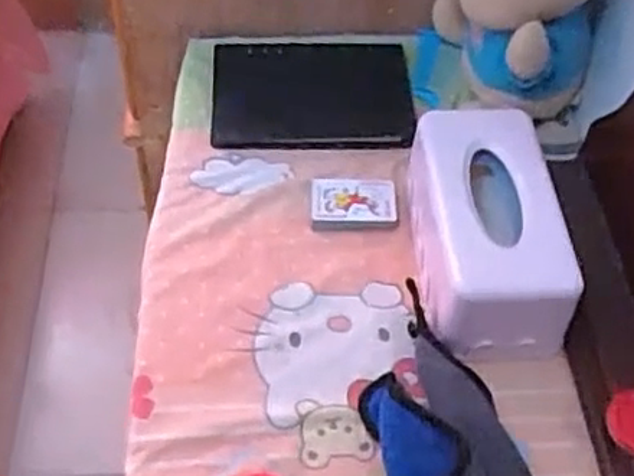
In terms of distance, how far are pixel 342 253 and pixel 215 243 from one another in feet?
0.43

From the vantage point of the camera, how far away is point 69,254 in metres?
1.82

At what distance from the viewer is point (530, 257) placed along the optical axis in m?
0.78

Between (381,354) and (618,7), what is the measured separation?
0.44 m

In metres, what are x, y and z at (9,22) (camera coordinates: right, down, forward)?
(-0.596, -0.417, 1.651)

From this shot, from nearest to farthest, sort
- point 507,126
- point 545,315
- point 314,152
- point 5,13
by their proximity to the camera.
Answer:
1. point 545,315
2. point 507,126
3. point 314,152
4. point 5,13

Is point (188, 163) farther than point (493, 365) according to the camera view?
Yes

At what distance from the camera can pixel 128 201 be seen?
1.80 m

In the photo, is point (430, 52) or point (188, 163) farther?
point (430, 52)

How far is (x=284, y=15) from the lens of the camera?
1090 mm

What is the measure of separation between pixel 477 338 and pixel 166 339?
29.1cm

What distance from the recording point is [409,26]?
108.8cm

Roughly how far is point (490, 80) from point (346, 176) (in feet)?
0.61

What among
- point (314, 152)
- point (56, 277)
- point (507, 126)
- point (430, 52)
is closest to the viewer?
point (507, 126)

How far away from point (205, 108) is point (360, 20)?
0.789 feet

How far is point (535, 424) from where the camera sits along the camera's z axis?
0.79m

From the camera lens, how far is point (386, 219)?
903 millimetres

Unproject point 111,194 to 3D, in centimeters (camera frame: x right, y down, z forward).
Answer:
(-43.3, -9.3, 180.2)

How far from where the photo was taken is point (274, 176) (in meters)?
0.96

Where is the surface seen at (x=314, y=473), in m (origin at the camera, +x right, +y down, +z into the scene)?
(-0.002, 0.204, 0.744)

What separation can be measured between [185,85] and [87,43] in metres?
1.16

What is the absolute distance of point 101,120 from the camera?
71.89 inches

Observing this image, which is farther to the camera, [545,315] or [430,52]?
[430,52]
